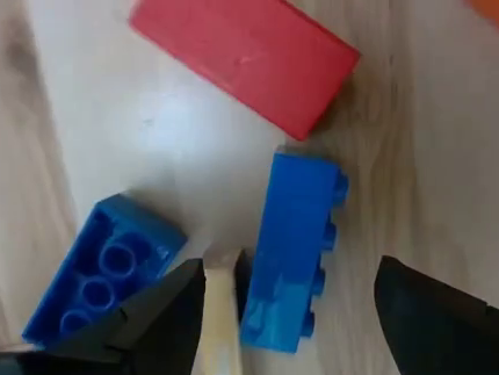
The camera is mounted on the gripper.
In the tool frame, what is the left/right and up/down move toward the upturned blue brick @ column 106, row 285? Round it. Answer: 0.06 meters to the left / 0.01 meters down
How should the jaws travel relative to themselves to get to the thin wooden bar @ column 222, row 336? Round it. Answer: 0.02 meters to the left / 0.03 meters down / 0.01 meters forward
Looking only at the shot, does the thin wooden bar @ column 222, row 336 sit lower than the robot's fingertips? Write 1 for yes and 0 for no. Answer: 1
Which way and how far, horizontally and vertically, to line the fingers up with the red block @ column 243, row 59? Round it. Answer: 0.01 meters to the left / 0.06 meters up
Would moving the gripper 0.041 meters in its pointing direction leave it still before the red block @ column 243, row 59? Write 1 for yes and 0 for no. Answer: 0
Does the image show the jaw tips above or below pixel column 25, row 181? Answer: below
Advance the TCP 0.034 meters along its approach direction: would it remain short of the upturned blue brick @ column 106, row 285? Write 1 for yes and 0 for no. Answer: 0
